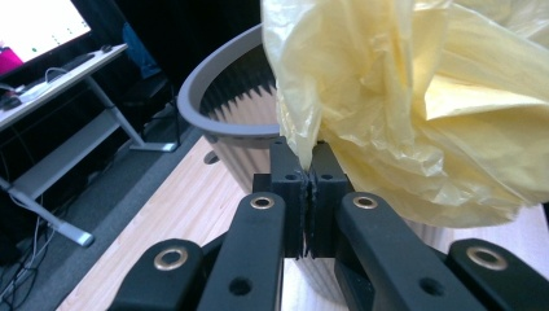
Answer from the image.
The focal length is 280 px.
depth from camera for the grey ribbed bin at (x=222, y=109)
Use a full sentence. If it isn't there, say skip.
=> The camera's distance to the grey ribbed bin at (x=222, y=109) comes out to 254 millimeters.
